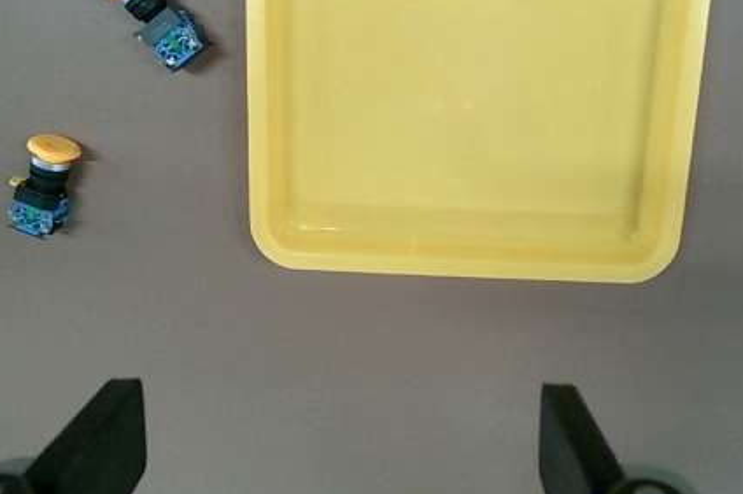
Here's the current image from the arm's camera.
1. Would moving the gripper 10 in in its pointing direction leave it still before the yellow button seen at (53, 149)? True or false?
True.
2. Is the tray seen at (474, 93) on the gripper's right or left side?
Right.
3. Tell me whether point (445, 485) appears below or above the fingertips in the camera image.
Below.
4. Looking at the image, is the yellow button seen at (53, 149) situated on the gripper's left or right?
Left.
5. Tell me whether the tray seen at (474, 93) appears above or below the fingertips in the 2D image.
Above.
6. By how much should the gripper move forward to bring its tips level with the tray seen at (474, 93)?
0.372 m.
